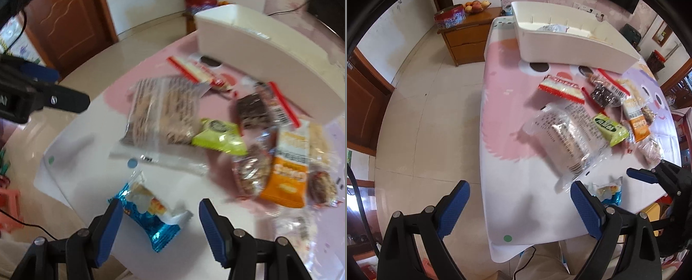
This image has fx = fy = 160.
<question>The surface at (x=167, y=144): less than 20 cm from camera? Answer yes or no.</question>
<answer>Yes</answer>
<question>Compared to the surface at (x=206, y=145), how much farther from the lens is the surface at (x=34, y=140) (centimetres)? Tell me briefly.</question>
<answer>90.0 cm behind.</answer>
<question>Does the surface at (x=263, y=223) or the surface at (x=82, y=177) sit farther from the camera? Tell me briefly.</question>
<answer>Looks like the surface at (x=82, y=177).</answer>
